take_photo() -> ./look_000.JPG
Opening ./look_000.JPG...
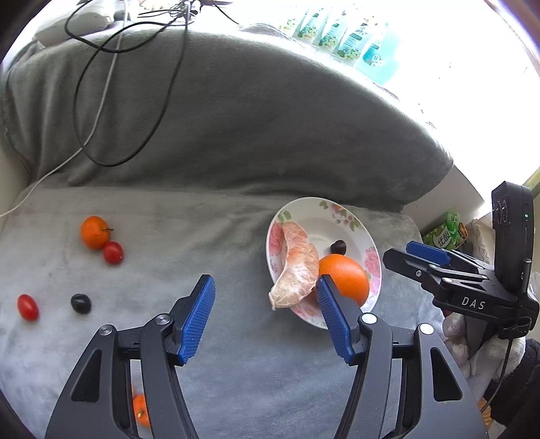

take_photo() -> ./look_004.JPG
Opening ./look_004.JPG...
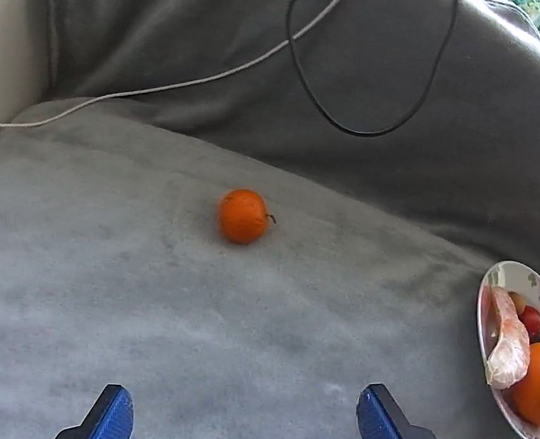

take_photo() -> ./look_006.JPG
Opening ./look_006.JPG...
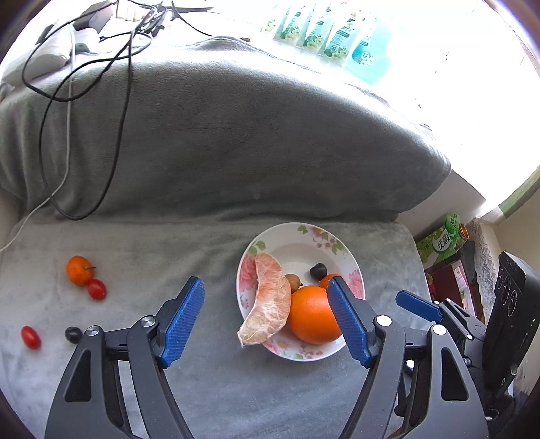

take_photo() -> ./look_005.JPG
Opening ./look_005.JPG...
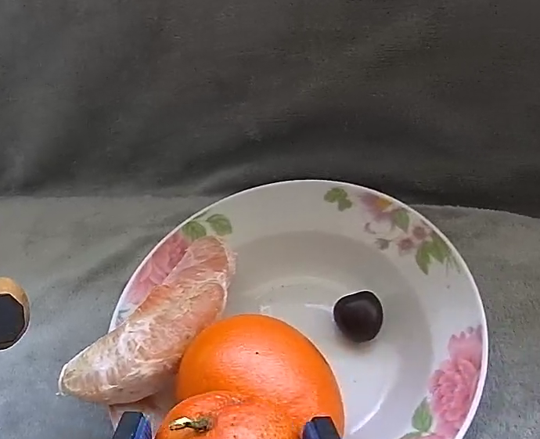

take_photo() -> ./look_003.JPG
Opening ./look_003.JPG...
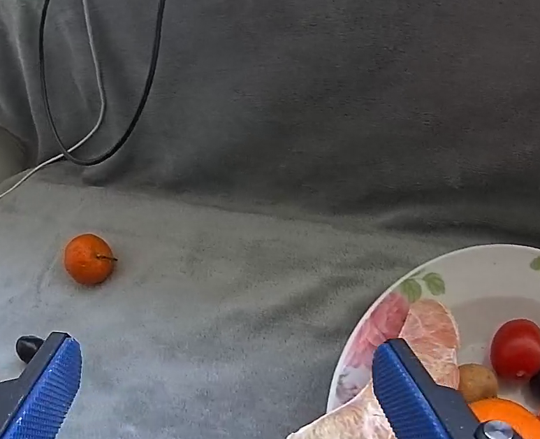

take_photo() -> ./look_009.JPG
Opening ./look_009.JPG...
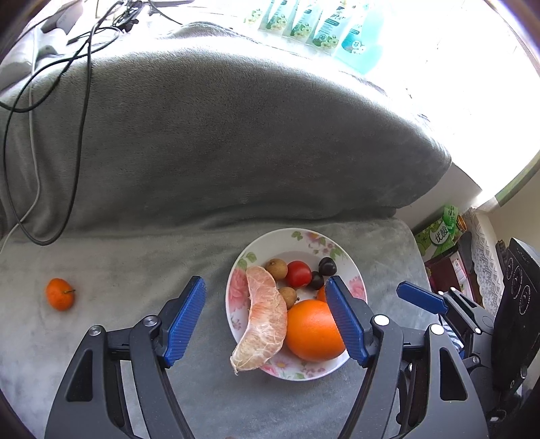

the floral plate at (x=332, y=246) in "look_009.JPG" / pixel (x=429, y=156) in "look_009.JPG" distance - 224 millimetres
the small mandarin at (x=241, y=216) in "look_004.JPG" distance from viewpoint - 256 millimetres
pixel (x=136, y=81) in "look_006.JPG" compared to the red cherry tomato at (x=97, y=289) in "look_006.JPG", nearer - pixel (x=136, y=81) in "look_006.JPG"
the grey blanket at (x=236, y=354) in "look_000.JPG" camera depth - 182 millimetres
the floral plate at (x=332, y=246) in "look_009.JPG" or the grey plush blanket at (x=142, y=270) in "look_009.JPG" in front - the grey plush blanket
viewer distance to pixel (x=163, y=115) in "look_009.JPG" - 130 millimetres
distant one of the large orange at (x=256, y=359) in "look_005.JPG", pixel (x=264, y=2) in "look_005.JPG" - pixel (x=264, y=2) in "look_005.JPG"
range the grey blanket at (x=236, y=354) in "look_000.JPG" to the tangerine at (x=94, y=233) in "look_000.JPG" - 196 millimetres
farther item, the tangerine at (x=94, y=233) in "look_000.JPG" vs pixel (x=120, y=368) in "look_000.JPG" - the tangerine at (x=94, y=233) in "look_000.JPG"
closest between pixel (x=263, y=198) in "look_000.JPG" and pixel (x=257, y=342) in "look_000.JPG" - pixel (x=257, y=342) in "look_000.JPG"
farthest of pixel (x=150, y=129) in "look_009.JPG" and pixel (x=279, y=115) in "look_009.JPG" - pixel (x=279, y=115) in "look_009.JPG"
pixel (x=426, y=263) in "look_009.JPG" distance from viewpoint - 603 millimetres
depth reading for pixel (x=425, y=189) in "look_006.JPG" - 325 millimetres
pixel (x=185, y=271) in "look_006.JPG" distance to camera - 229 millimetres
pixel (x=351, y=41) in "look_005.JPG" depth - 238 millimetres
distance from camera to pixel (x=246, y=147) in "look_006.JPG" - 211 millimetres
